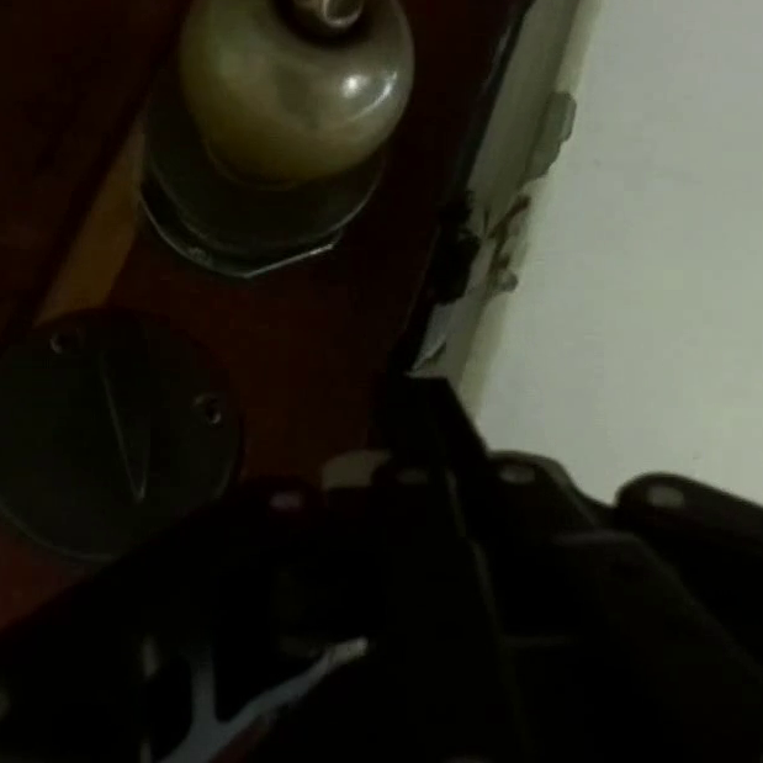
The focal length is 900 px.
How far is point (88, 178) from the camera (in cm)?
26.4
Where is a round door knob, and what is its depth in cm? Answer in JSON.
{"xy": [295, 43], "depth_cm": 18.4}
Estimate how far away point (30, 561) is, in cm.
21.1
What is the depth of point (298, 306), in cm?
24.7
